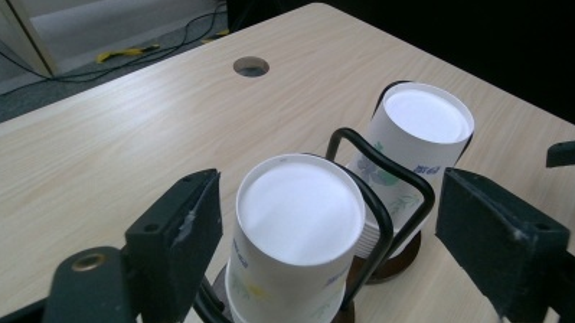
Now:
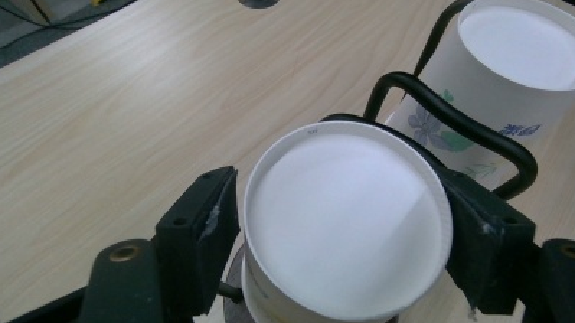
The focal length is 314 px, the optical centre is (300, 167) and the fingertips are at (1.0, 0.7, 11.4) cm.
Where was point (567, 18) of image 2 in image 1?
[453, 98]
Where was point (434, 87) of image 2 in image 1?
[370, 139]
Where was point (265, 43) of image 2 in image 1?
[254, 105]
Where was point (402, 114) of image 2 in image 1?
[354, 160]
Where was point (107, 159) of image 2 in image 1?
[112, 191]
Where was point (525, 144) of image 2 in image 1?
[428, 179]
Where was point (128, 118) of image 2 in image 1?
[134, 159]
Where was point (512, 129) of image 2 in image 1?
[421, 168]
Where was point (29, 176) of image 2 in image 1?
[42, 203]
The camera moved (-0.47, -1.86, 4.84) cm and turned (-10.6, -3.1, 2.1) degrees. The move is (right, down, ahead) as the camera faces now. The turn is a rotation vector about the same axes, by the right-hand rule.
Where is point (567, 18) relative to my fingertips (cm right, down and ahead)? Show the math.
Same point in image 1: (453, 98)
Lens distortion: small
Without the rotation = (453, 98) rotated by (10.6, 3.1, -2.1) degrees = (481, 24)
Disparity in x = 481 - 567 = -86 px
Pixels from centre = 481 - 300 = 181 px
Depth = (focal length · move right - pixels from centre · move ahead) / disparity = (314 · (-0.47) - 181 · 4.84) / (-86) = (-147.58 - 876.04) / (-86) = -1023.62 / (-86) = 11.9 cm
Right of the camera = (x - centre x) · depth / focal length = (567 - 300) · 11.9 / 314 = 10.1 cm
Down from the camera = (y - centre y) · depth / focal length = (18 - 167) · 11.9 / 314 = -5.6 cm
From the fingertips = (right, down, depth) - fingertips = (10.1, -5.6, 11.9) - (1.0, 0.7, 11.4) = (9.1, -6.3, 0.5) cm
Is that point where the fingertips would close? no
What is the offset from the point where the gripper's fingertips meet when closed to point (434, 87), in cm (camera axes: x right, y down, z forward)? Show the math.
Same point in image 1: (370, 139)
Lens distortion: small
Without the rotation = (370, 139) rotated by (10.6, 3.1, -2.1) degrees = (389, 75)
Disparity in x = 389 - 434 = -45 px
Pixels from centre = 389 - 300 = 89 px
Depth = (focal length · move right - pixels from centre · move ahead) / disparity = (314 · (-0.47) - 89 · 4.84) / (-45) = (-147.58 - 430.76) / (-45) = -578.34 / (-45) = 12.9 cm
Right of the camera = (x - centre x) · depth / focal length = (434 - 300) · 12.9 / 314 = 5.5 cm
Down from the camera = (y - centre y) · depth / focal length = (87 - 167) · 12.9 / 314 = -3.3 cm
From the fingertips = (right, down, depth) - fingertips = (5.5, -3.3, 12.9) - (1.0, 0.7, 11.4) = (4.5, -4.0, 1.5) cm
Is that point where the fingertips would close? no
